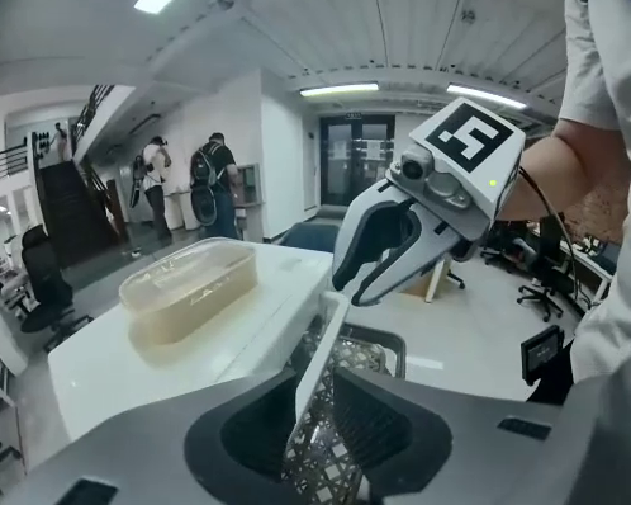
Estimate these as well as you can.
the spot at (202, 131) depth estimate: 2.86m
the spot at (236, 146) z-depth: 2.81m
distance from the spot at (214, 349) to the spot at (271, 231): 3.23m
